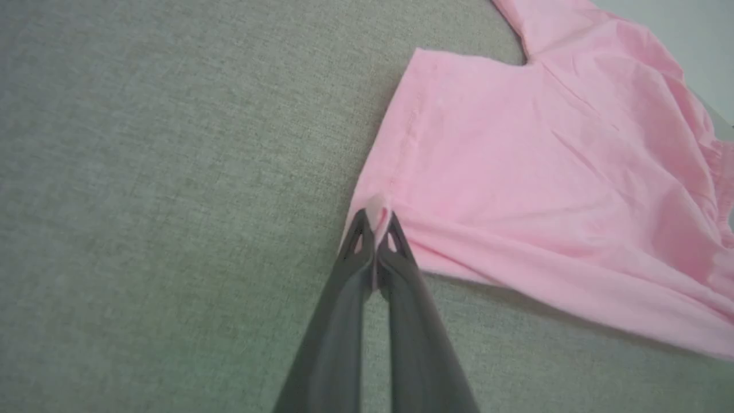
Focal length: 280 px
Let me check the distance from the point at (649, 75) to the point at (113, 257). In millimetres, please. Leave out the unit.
374

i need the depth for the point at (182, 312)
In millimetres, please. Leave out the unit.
108

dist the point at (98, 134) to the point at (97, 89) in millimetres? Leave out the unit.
20

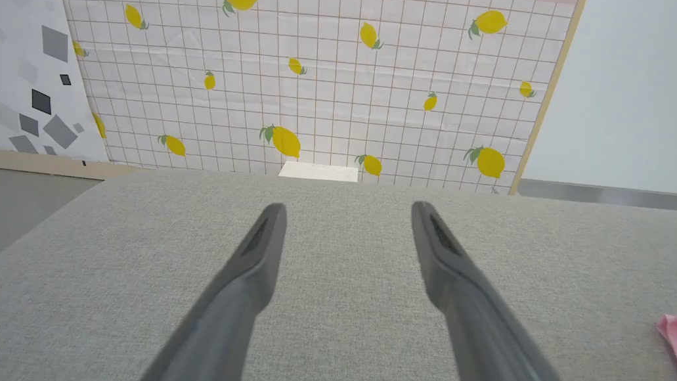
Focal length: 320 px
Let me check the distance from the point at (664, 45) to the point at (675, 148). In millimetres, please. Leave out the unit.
366

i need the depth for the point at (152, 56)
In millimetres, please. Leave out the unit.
813

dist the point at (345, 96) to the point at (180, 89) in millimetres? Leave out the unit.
442

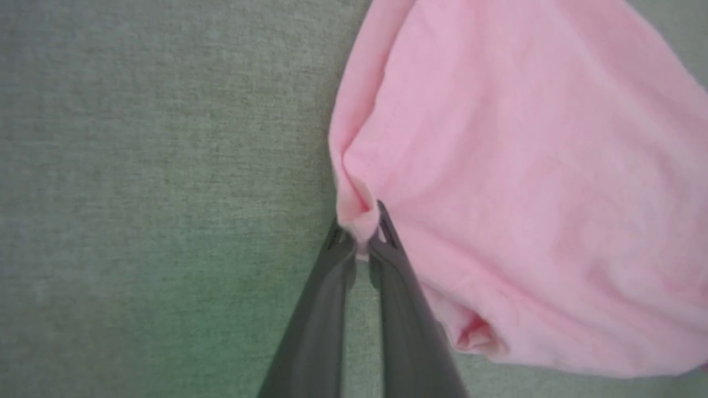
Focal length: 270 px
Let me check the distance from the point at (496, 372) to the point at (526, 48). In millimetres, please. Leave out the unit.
160

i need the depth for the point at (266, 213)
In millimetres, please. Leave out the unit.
94

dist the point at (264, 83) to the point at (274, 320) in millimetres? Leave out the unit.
84

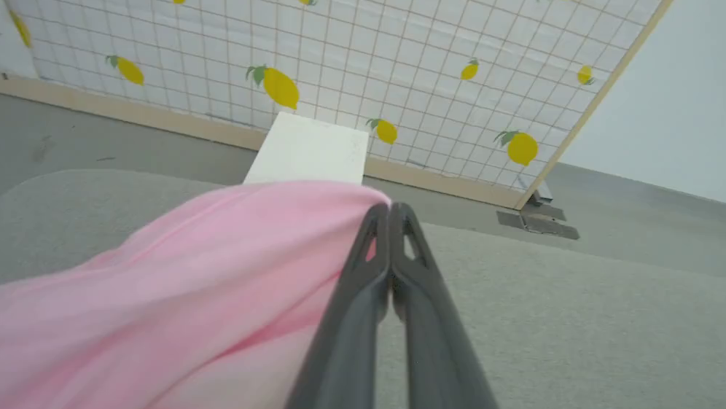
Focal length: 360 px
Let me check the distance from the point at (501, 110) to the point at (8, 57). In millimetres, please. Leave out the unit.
1109

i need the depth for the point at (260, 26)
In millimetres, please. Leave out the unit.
684

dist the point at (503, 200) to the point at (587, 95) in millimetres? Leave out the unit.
338

